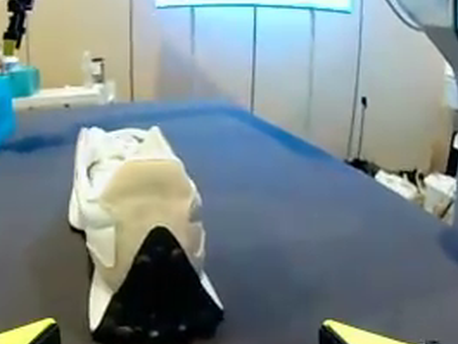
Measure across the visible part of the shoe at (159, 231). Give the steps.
Real span ≈ 7.3 cm
Edges: (87, 245), (202, 224)
Span in the image = √((202 − 87)² + (245 − 224)²) = 117 px
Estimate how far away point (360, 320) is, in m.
0.244
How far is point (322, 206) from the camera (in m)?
0.438
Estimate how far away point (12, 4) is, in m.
0.536
